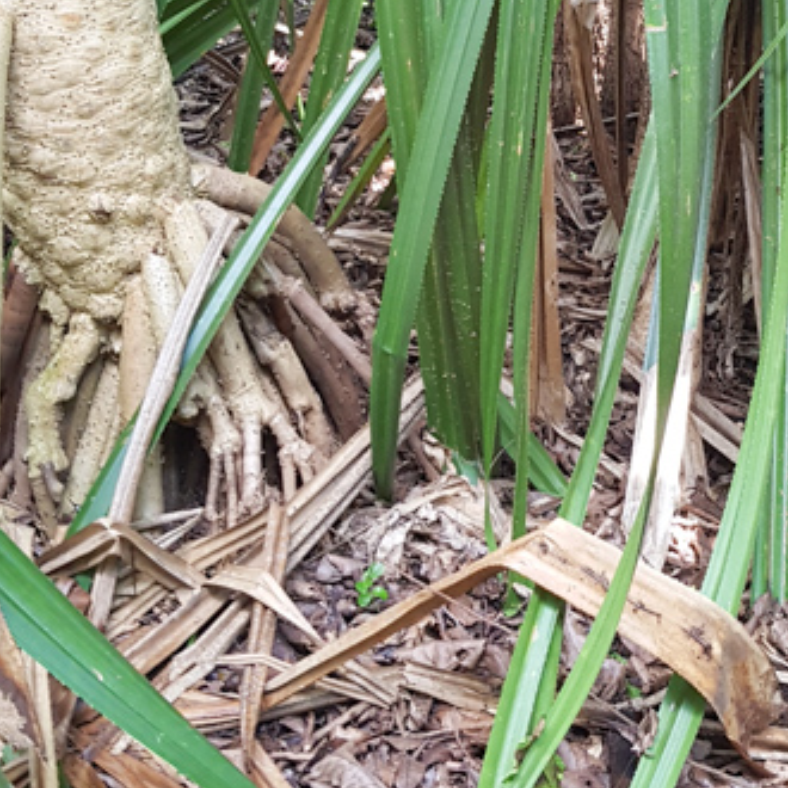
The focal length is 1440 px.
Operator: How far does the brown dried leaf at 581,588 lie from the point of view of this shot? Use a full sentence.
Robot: The z-distance from the camera to the brown dried leaf at 581,588 is 1.11 meters.
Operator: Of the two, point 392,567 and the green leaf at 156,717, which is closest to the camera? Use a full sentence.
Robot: Comparing point 392,567 and the green leaf at 156,717, the smaller distance from the camera belongs to the green leaf at 156,717.
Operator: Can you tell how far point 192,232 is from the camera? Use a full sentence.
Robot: The range from the camera to point 192,232 is 1.36 meters.
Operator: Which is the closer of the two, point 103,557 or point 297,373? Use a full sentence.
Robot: Comparing point 103,557 with point 297,373, the nearer to the camera is point 103,557.
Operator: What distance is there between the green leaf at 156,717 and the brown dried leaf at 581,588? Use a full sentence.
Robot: The distance from the green leaf at 156,717 to the brown dried leaf at 581,588 is 0.37 meters.
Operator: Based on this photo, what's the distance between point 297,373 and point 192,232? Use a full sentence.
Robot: The 3D distance between point 297,373 and point 192,232 comes to 0.19 meters.
